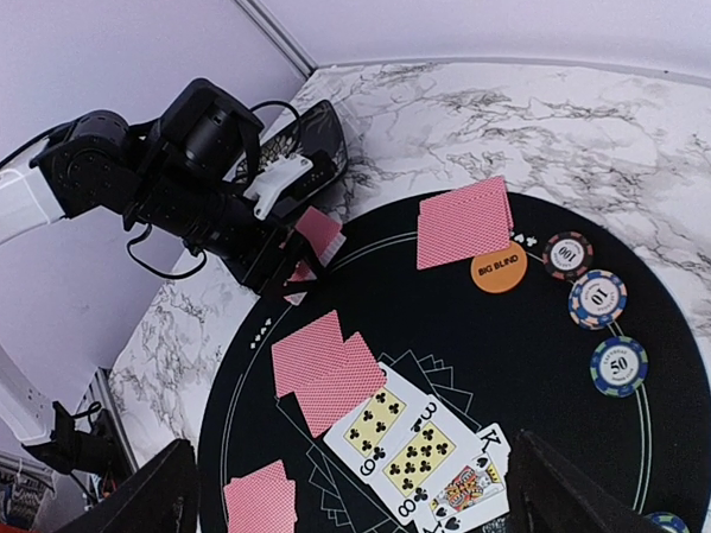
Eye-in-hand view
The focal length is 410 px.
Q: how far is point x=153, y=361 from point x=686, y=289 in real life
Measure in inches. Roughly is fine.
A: 26 in
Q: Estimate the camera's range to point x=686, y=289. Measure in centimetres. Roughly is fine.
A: About 23 cm.
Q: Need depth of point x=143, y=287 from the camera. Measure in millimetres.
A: It's about 700 mm away.
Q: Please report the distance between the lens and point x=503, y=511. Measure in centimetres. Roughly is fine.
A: I'd say 23 cm.
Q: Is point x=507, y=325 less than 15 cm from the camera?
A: no
